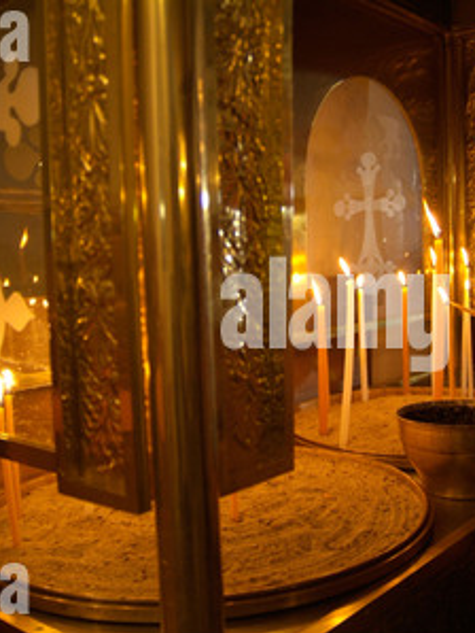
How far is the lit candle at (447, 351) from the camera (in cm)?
173.7
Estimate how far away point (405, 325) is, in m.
1.879
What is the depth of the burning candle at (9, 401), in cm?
90.0
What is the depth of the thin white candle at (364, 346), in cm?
187.6
